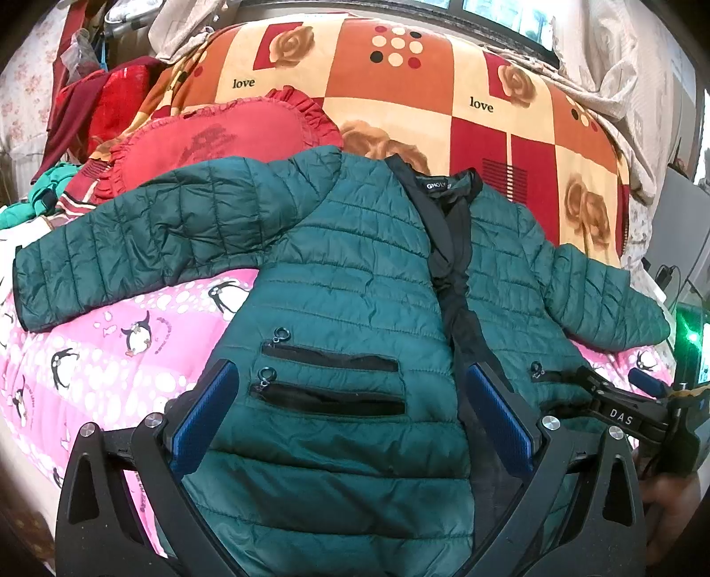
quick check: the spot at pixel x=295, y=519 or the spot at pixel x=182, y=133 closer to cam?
the spot at pixel x=295, y=519
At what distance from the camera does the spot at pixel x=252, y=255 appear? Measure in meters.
~0.329 m
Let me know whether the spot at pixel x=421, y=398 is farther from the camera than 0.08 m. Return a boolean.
true
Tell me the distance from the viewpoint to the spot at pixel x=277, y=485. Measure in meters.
~0.123 m
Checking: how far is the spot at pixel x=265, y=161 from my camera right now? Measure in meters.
~0.383 m
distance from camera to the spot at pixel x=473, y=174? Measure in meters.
~0.428 m
